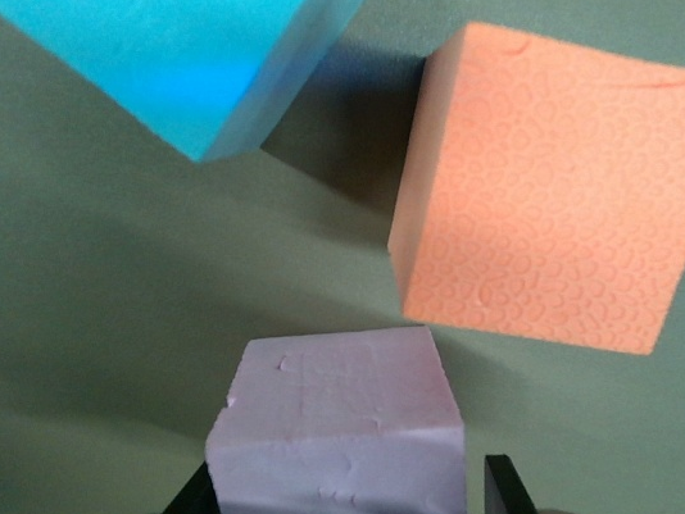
To point right at the blue block near 207,58, I need to shift 2.4 cm left and 11.0 cm up.
Viewed through the wrist-mounted camera, the orange block near 566,164 is displaced vertically from the gripper's boresight by 9.1 cm up.
Measured left/right from the fingertips, the orange block near 566,164 sits 4.5 cm right.
